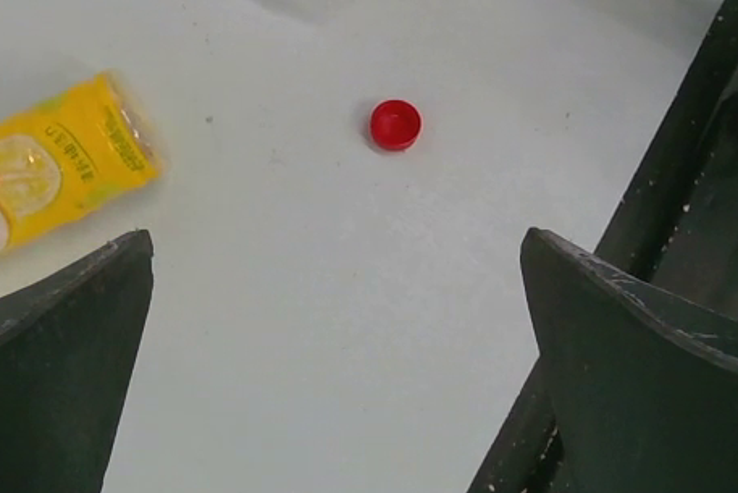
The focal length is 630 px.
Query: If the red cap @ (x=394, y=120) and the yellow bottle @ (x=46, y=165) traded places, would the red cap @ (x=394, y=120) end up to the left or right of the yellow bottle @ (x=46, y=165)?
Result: left
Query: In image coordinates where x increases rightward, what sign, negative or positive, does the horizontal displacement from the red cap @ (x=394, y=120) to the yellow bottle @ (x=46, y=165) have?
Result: negative
